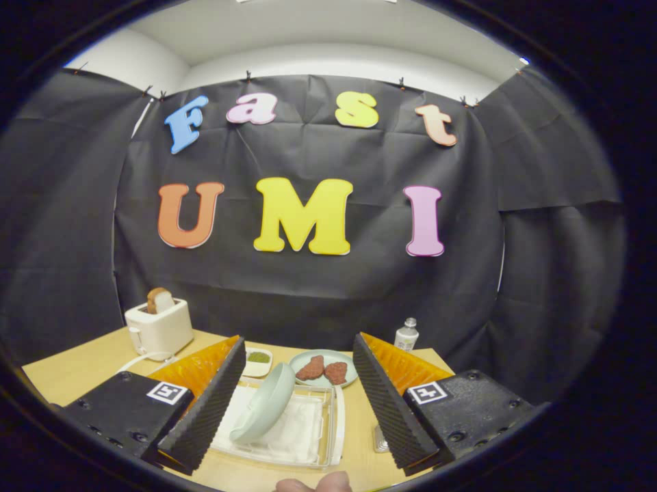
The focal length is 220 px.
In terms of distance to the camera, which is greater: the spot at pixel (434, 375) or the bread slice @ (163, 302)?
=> the bread slice @ (163, 302)
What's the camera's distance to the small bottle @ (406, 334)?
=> 19.2 inches
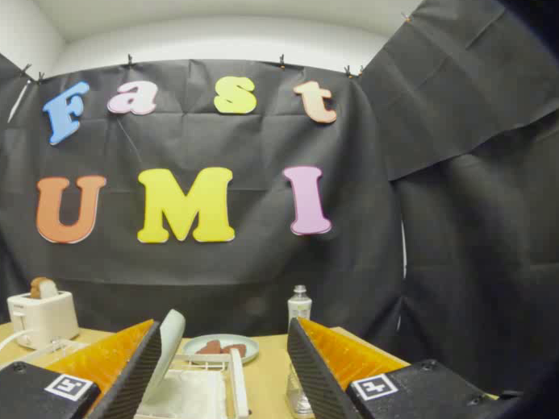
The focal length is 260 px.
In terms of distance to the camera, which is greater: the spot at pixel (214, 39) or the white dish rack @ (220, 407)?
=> the spot at pixel (214, 39)
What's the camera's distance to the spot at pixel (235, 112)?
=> 40.4 inches
